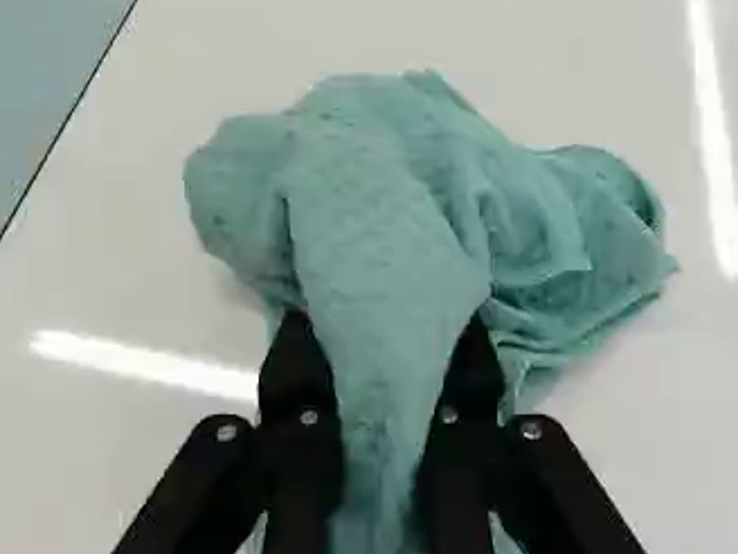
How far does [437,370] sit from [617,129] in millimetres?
179

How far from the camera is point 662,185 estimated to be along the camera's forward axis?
0.236 m

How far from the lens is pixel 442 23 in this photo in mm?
277

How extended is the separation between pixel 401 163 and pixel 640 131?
0.152 meters

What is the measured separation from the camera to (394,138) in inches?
6.54

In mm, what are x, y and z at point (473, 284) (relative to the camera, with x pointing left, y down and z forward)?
(-29, 1, 148)

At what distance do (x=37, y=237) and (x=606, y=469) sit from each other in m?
0.240

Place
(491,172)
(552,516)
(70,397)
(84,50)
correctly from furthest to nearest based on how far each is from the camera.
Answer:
(84,50), (70,397), (491,172), (552,516)

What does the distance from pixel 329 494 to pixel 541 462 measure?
4.6 cm

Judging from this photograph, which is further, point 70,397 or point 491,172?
point 70,397

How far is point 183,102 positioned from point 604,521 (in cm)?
24.1

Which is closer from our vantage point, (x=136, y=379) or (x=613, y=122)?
(x=136, y=379)

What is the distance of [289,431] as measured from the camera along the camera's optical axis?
0.130 m

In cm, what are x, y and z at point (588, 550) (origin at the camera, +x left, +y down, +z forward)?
(-4.0, 4.9, 10.5)

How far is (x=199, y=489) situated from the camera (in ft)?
0.386

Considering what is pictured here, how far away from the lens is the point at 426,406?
0.432 ft

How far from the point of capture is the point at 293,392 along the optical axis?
0.132 m

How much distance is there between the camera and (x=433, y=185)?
166 mm

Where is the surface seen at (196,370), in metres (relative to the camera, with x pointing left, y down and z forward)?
(0.063, 0.033, 0.206)

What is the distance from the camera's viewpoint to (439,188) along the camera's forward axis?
16.6 cm

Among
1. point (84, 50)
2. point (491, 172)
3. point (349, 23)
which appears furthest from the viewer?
point (84, 50)

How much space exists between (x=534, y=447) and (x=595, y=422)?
85 mm

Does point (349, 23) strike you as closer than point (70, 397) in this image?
No
